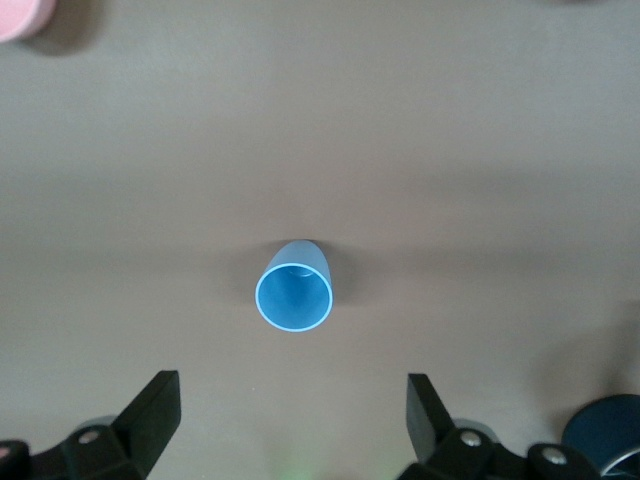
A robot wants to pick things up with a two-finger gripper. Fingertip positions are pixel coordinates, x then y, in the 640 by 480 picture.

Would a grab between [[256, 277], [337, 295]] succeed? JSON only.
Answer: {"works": true}

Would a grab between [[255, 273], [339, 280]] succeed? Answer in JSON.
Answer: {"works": true}

